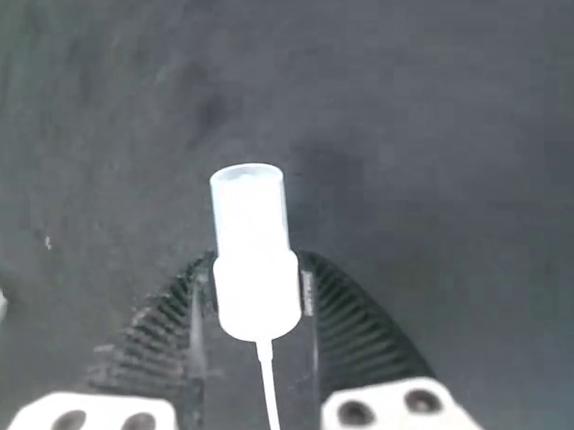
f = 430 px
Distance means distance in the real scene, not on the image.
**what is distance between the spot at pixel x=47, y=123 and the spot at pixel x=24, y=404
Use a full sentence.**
Taking depth into account, the spot at pixel x=47, y=123 and the spot at pixel x=24, y=404 are 12.1 centimetres apart.

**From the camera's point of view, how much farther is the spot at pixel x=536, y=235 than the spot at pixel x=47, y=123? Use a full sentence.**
The spot at pixel x=536, y=235 is more remote from the camera than the spot at pixel x=47, y=123 by 2.1 centimetres.

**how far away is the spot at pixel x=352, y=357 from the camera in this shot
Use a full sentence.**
From the viewpoint of this photo, the spot at pixel x=352, y=357 is 9.2 centimetres away.

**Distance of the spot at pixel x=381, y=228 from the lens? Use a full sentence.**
In camera coordinates, the spot at pixel x=381, y=228 has a depth of 14.6 centimetres.

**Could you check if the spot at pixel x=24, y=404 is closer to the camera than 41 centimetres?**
Yes

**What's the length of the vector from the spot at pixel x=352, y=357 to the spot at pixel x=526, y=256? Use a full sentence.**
As the crow flies, the spot at pixel x=352, y=357 to the spot at pixel x=526, y=256 is 9.3 centimetres.

